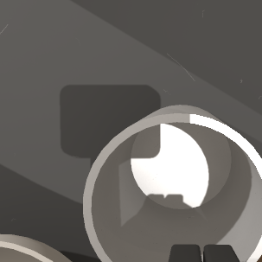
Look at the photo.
- Measure how far the mug at <176, 195> and pixel <80, 192> are from each other. In millimetres, please.
- About 60 mm
- Give me the depth of pixel <142, 97>. In millimetres, please.
- About 249 mm
- From where this photo was taken, how far away is pixel <190, 203>? In millimetres, please.
- About 247 mm
- Which has the larger depth value, pixel <112, 243> or the mug at <176, 195>?
- The mug at <176, 195>
